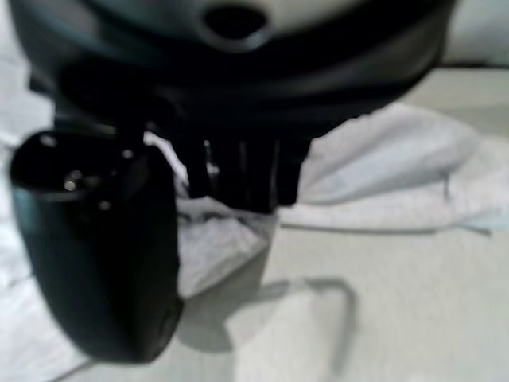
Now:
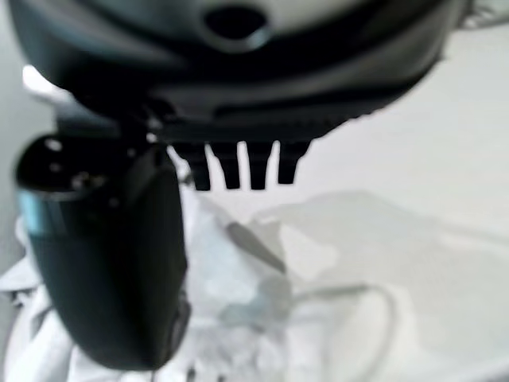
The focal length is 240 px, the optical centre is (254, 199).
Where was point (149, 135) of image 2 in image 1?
on the gripper
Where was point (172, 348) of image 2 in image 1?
on the gripper
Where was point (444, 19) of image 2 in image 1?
on the gripper
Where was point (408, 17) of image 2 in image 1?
on the gripper
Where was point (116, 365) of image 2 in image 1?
on the gripper
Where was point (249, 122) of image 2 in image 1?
on the gripper
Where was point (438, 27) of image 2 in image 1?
on the gripper
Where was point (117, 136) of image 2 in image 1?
on the gripper
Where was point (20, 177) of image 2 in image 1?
on the gripper
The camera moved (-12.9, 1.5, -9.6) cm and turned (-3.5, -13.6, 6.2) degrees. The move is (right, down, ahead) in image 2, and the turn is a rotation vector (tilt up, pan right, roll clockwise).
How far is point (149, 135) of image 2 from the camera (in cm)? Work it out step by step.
In image 1: it moves with the camera, so can't triangulate
Depth by eye: about 6.2 cm
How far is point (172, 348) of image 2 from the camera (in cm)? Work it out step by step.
In image 1: it moves with the camera, so can't triangulate
Depth by eye: about 8.6 cm
